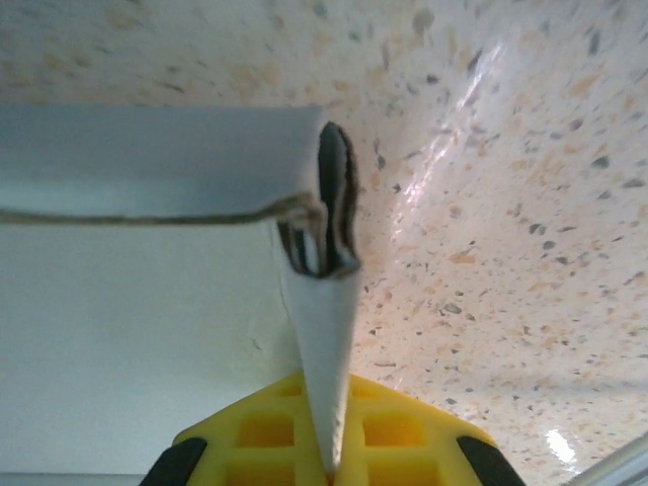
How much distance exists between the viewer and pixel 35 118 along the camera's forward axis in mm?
69

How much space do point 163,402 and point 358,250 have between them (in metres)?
0.081

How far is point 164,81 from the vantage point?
0.068 meters

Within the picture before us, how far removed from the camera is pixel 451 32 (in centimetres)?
6.5

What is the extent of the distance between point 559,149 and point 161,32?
0.076 m

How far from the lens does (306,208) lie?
0.219 feet

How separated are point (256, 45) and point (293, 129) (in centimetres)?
1.5

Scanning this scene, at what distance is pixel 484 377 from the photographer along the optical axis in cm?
12.0

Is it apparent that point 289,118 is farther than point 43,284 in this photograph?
No

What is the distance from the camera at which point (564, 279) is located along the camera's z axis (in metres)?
0.098

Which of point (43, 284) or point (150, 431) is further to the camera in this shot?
point (150, 431)

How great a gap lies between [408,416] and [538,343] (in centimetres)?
6.1

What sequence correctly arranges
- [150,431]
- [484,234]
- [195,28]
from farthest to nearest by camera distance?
[150,431]
[484,234]
[195,28]

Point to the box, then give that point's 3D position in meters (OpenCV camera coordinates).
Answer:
(132,304), at (-0.047, 0.014, 0.096)

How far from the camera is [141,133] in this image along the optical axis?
6.8 centimetres

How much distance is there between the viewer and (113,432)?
0.134 metres

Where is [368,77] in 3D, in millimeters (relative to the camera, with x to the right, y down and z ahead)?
(7, -30, 69)

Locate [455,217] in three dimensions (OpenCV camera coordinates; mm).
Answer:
(28, -7, 86)
